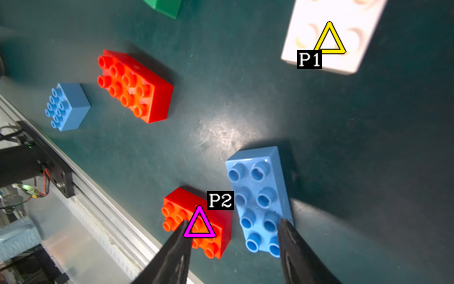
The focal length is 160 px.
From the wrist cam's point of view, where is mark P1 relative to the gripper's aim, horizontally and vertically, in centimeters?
4.0 cm right; 9.5 cm up
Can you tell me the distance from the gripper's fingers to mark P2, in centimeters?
5.0 cm
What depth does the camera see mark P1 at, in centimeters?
7.1 cm
